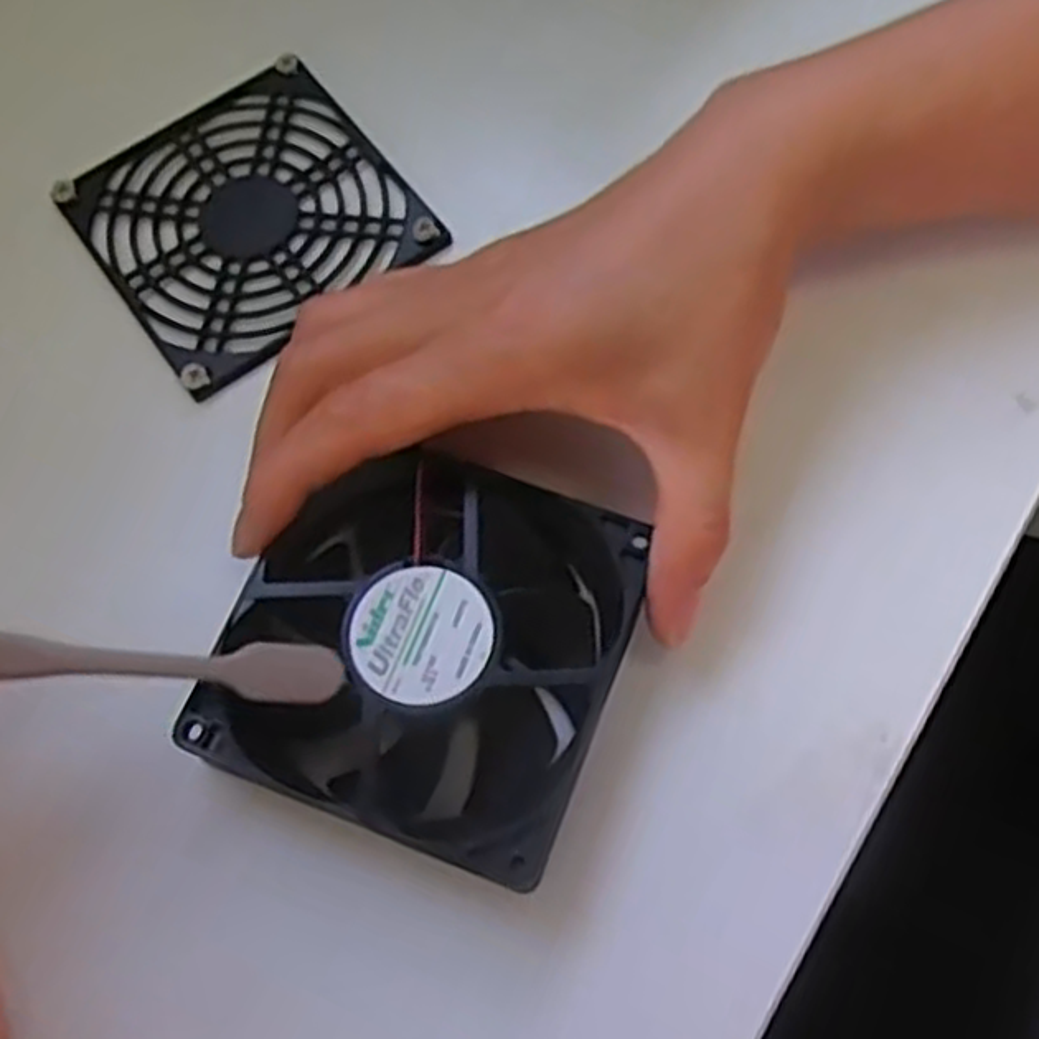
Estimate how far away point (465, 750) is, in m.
0.27
